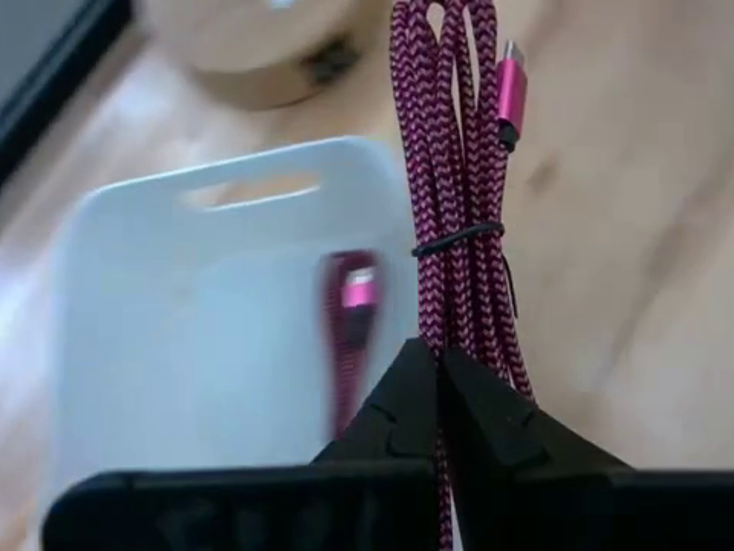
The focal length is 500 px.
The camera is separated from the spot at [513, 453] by 61 millimetres.
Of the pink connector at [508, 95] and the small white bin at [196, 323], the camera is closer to the pink connector.
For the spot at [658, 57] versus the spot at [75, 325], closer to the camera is the spot at [75, 325].
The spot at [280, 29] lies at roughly 254 millimetres from the camera.
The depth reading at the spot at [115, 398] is 210 millimetres.
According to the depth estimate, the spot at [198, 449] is 241 millimetres from the camera.
